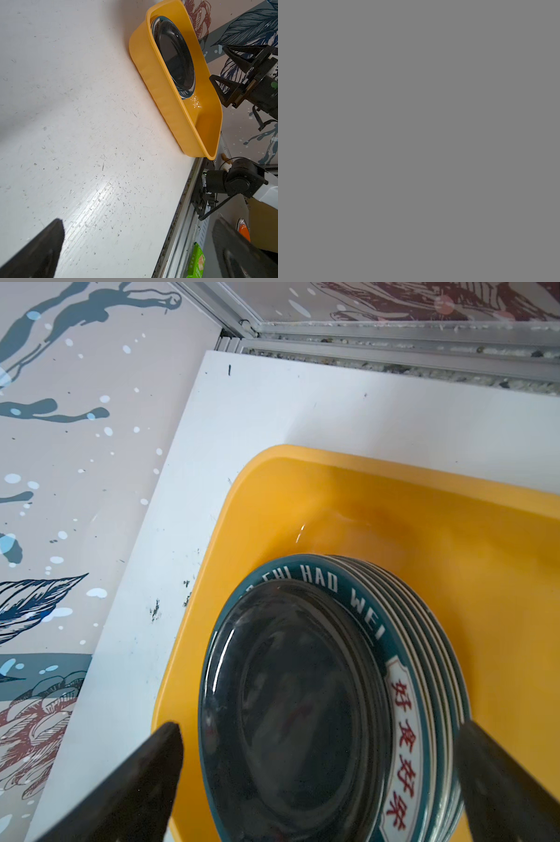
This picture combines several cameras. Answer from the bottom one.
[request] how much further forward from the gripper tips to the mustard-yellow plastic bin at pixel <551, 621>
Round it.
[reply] 0.06 meters
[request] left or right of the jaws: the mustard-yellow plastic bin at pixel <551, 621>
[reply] right
